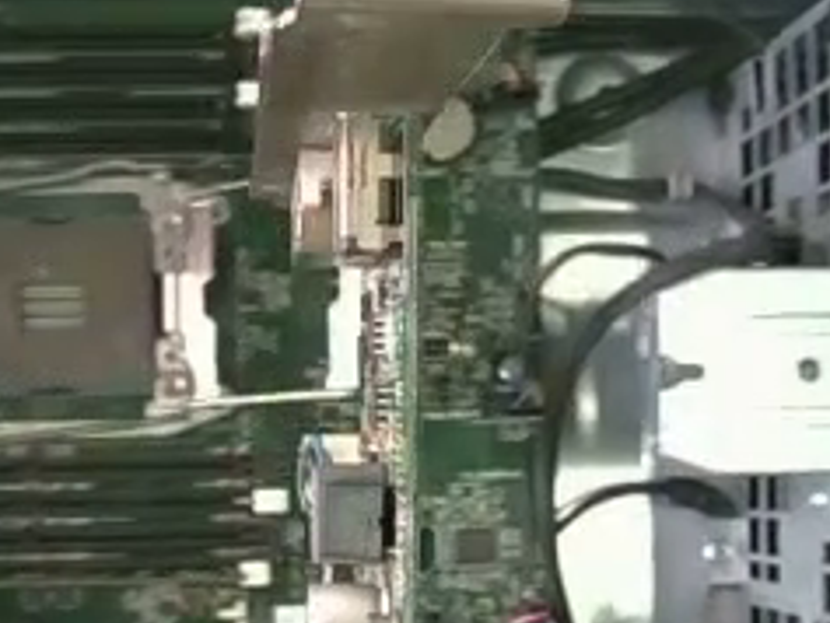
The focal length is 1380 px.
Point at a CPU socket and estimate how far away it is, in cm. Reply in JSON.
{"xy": [54, 299], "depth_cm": 39.8}
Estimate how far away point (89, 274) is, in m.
0.398
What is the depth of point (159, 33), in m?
0.398
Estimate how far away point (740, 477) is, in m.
0.417
